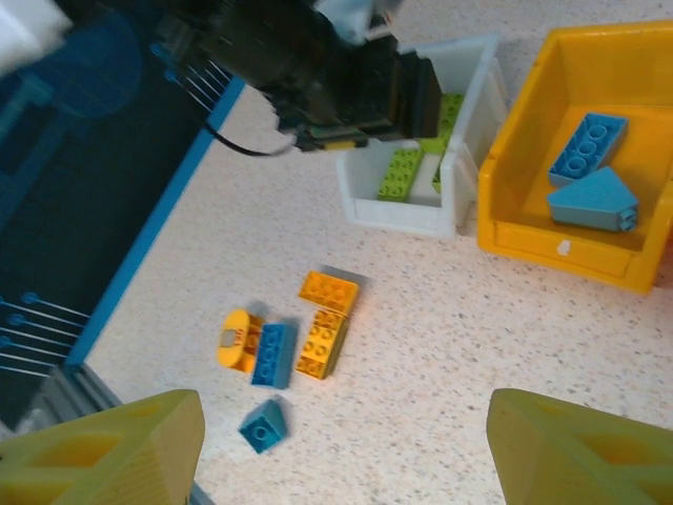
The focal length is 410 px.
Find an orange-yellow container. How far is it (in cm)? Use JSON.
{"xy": [568, 253], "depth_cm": 28.8}
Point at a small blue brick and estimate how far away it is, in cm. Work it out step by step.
Location: (260, 426)
Opposite edges: (247, 442), (282, 414)
Size in pixels = √((282 − 247)² + (442 − 414)²) = 45 px
Real size ≈ 4.0 cm
Distance = focal length × real size ÷ size in pixels = 410 × 4.0 ÷ 45 = 36.4 cm
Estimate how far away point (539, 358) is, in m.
0.30
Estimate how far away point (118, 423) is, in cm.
7.3
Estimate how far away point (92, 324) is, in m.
0.69
